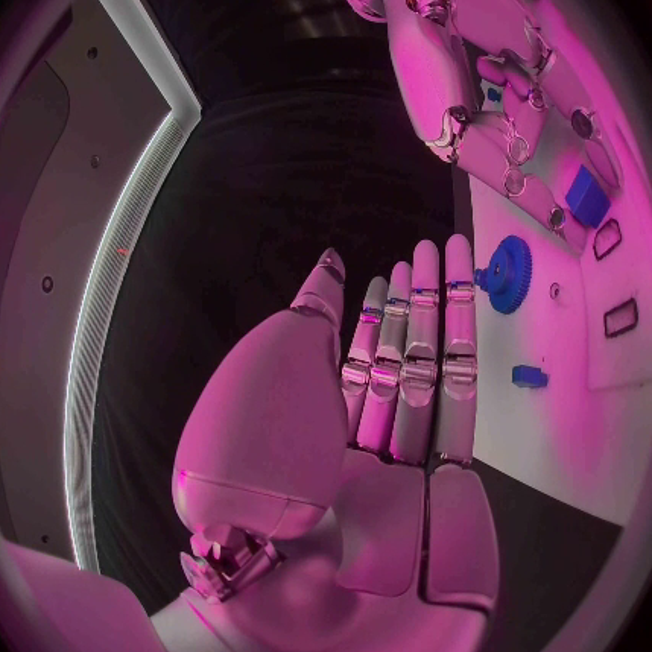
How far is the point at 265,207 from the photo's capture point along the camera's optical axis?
0.66 metres

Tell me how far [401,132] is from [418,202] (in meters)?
0.28

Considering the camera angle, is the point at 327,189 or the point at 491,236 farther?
the point at 327,189

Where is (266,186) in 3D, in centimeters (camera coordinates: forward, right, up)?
(67.6, -21.4, 41.1)

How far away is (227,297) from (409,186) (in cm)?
66.2

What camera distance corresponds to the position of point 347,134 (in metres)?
0.66

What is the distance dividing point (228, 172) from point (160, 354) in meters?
0.66

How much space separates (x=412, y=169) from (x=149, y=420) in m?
1.23

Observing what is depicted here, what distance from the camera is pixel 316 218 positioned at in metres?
0.62

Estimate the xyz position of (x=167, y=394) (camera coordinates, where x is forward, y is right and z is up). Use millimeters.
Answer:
(615, -582, -204)

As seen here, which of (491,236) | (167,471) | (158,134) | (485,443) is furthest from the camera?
(158,134)

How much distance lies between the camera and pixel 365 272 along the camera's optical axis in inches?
22.41

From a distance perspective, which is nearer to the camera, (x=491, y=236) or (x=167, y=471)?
(x=491, y=236)

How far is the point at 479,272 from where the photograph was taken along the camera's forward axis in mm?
197

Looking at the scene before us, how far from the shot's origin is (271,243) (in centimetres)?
63.1

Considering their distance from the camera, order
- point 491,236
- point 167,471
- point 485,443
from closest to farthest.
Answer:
point 485,443 < point 491,236 < point 167,471

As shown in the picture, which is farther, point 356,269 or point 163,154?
point 163,154

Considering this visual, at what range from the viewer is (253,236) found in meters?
0.65

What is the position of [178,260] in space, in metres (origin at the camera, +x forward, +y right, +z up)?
(0.701, -0.599, 0.216)

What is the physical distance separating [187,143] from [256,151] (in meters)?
0.60

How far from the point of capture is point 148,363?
65.3 centimetres

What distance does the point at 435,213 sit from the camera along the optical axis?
565mm

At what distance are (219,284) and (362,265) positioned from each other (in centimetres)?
46.8
